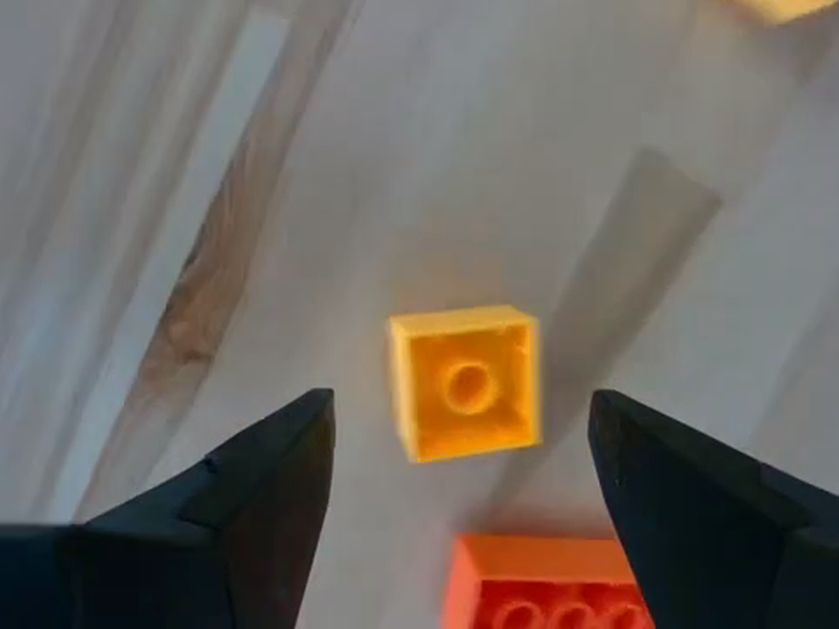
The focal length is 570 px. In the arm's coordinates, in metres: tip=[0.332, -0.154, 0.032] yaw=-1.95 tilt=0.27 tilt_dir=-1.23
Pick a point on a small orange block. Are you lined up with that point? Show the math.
Small orange block: pixel (462, 350)
Going straight down, the gripper lands at: (442, 383)
Error right in the picture ≈ 0.005 m
Error up in the picture ≈ 0.009 m
Picture right, in the arm's axes = (cos(yaw), sin(yaw)) = (cos(-1.95), sin(-1.95)) = (-0.370, -0.929)
Picture up, in the arm's axes = (-sin(yaw), cos(yaw)) = (0.929, -0.370)
Move = error right × picture right + error up × picture up = 0.005 × (-0.370, -0.929) + 0.009 × (0.929, -0.370) = (0.007, -0.008) m
Goal = tip + move = (0.332, -0.154) + (0.007, -0.008) = (0.339, -0.162) m
Distance to move = √(0.007² + (-0.008)²) = 0.011 m
Lined up (within 0.02 m)? 0.011 < 0.02, so yes
